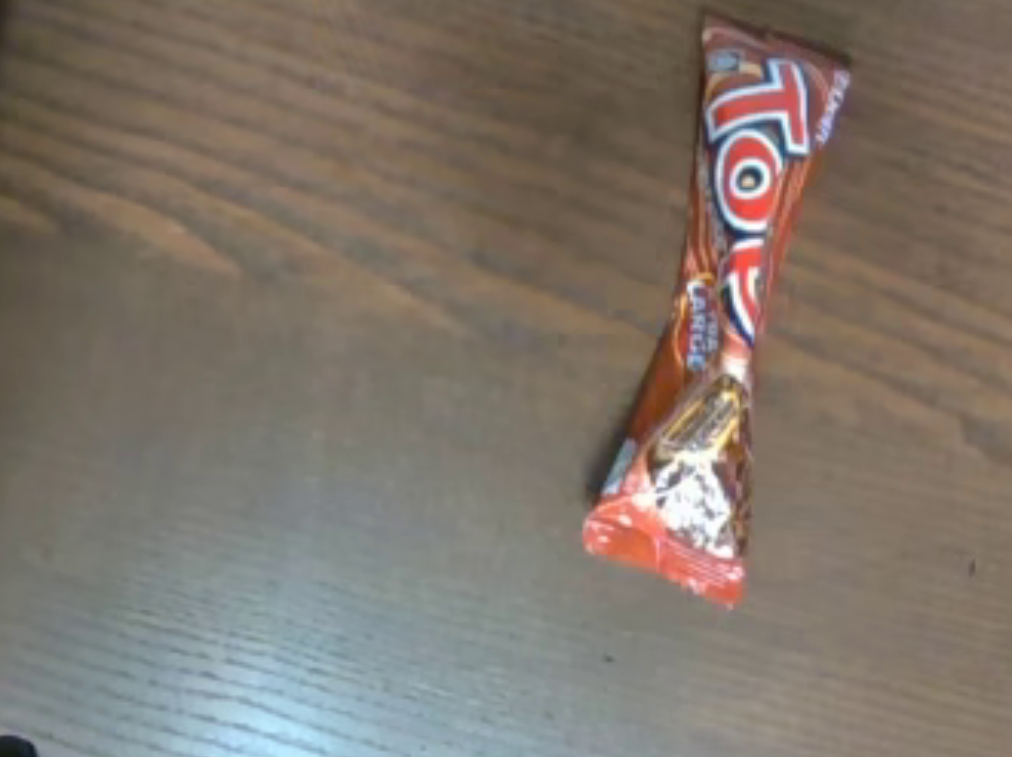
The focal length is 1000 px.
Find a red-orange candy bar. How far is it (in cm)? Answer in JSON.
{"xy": [670, 516], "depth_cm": 30.3}
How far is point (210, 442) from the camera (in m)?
0.321
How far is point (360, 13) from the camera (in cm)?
32.1
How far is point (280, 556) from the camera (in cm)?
32.2
